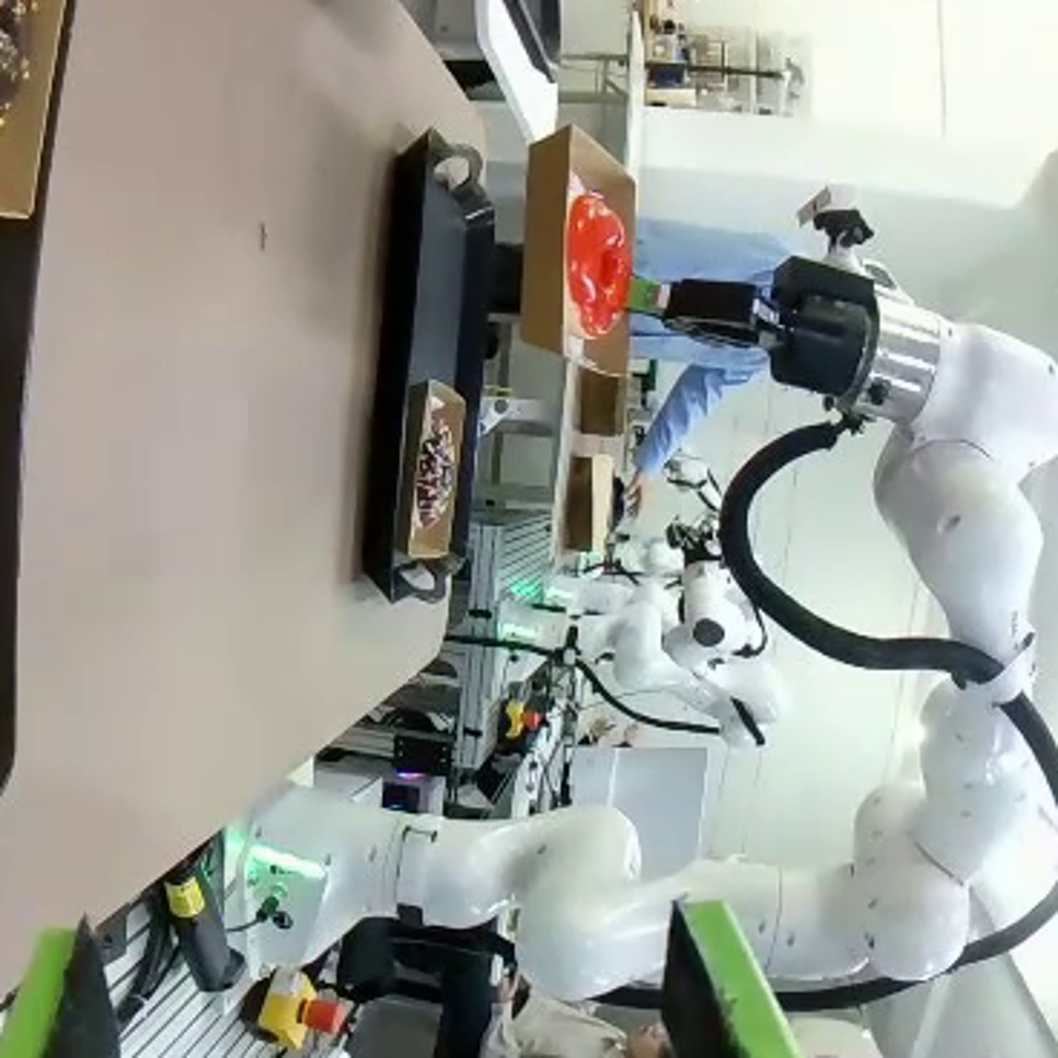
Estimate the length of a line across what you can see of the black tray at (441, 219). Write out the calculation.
Actual size ≈ 40.5 cm
Opposite edges: (410, 595), (449, 145)
Size in pixels = sqrt((449 - 410)^2 + (595 - 145)^2) = 452 px
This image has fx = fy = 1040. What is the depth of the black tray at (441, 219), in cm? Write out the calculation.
Depth = focal length * actual size / size in pixels = 1040 * 40.5 / 452 = 93.2 cm
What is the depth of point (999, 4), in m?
3.294
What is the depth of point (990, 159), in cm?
354.8
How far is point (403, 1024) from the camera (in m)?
4.118
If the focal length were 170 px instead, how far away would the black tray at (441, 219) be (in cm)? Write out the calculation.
Depth = focal length * actual size / size in pixels = 170 * 40.5 / 452 = 15.2 cm
